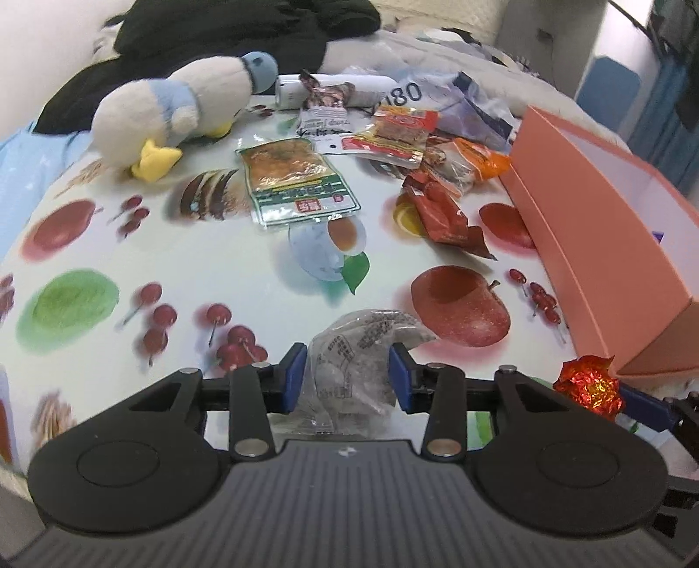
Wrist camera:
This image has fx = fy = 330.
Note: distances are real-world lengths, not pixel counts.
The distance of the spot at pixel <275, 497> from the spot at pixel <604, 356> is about 10.3in.
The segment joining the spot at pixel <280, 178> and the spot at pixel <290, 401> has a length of 10.6in.
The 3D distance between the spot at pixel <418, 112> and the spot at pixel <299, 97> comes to 7.3in.
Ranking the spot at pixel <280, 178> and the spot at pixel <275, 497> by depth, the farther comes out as the spot at pixel <280, 178>.
